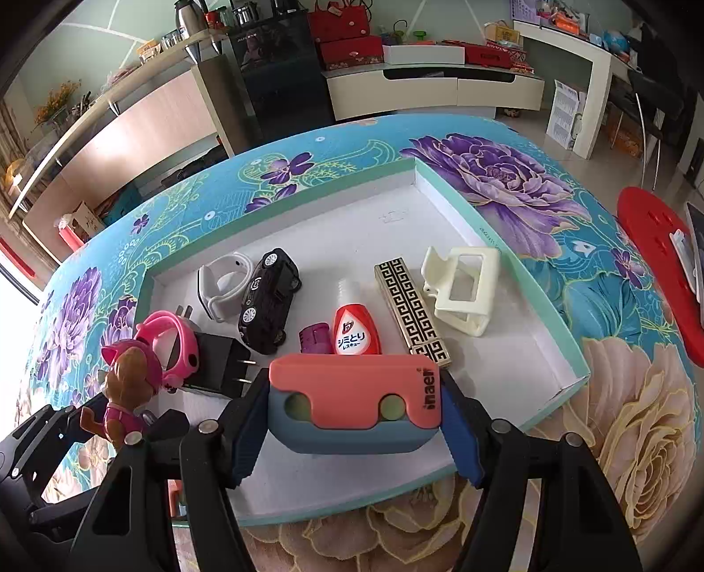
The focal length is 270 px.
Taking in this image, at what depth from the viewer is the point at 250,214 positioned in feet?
0.748

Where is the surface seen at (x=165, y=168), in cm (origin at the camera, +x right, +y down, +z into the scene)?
(-116.1, -75.7, 129.6)

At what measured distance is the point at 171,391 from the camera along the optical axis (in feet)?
0.448

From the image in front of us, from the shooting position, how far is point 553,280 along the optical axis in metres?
0.169

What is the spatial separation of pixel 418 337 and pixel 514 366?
0.068m

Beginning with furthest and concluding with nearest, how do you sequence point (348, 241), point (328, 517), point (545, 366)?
point (348, 241)
point (545, 366)
point (328, 517)

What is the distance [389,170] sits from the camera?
239mm

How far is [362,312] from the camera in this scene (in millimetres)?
162

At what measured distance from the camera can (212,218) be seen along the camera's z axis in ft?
0.929

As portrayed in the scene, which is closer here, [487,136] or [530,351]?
[530,351]

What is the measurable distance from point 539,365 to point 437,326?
0.075 metres

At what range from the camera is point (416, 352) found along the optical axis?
0.476ft

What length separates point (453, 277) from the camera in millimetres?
160

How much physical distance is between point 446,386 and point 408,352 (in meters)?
0.056

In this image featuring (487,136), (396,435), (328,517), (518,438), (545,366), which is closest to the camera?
(518,438)

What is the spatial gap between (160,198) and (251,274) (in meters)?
0.304

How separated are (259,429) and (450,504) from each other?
11.3 centimetres

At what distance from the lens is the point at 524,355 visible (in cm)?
14.5

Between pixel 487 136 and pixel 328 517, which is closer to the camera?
pixel 328 517

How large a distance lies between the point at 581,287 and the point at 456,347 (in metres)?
0.124

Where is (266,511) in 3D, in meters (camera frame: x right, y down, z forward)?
(-0.053, 0.136, 0.117)

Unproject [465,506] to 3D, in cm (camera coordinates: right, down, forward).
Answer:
(6.3, 12.0, 10.3)
